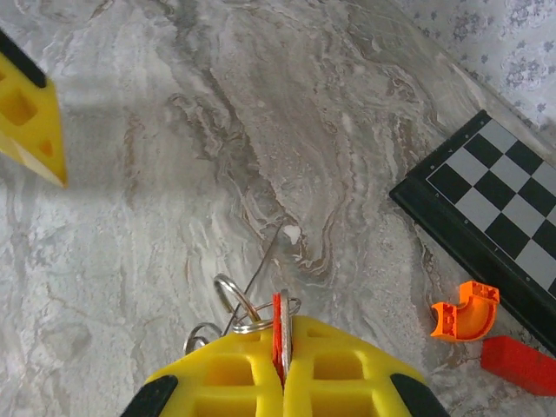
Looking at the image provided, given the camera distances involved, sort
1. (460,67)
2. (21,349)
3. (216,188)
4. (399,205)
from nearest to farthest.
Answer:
(21,349) → (216,188) → (399,205) → (460,67)

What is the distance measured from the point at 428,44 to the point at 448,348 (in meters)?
0.476

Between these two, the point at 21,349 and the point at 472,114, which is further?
the point at 472,114

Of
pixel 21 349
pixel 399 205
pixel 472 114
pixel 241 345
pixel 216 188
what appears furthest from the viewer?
pixel 472 114

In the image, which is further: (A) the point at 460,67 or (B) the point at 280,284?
(A) the point at 460,67

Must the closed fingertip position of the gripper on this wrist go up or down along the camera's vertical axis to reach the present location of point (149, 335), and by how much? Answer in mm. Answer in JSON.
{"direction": "down", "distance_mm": 73}

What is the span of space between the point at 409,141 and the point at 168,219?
320 millimetres

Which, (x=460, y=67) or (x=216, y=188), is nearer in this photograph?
(x=216, y=188)

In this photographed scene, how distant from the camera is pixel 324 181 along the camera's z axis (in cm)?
39.4

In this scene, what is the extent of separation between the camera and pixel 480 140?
1.359 feet

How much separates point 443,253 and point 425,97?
24.5cm

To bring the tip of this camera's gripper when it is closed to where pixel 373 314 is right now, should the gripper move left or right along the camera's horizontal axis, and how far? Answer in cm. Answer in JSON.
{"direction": "right", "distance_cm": 9.2}

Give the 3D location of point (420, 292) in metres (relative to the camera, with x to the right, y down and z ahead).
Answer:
(0.146, 0.087, 0.351)

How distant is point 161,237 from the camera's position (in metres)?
0.329

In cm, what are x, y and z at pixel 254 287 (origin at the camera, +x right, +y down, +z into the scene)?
(-2.3, 7.5, 32.4)

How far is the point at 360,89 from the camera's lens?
477 mm

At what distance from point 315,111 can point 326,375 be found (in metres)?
0.405

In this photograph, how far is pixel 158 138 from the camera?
0.380 metres

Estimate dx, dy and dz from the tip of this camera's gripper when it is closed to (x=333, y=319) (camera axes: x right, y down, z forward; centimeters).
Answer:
(5.0, 7.0, 23.0)

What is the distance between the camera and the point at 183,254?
12.82 inches

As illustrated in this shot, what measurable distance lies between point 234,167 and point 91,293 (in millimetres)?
187

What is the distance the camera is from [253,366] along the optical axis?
7.0cm

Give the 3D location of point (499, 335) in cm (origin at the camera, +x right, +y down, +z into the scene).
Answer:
(21.1, 12.2, 32.2)

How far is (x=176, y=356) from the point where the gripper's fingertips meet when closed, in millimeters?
229

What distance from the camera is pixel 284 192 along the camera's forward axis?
378 mm

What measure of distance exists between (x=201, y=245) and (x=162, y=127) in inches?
5.99

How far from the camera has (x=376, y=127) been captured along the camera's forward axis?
449 mm
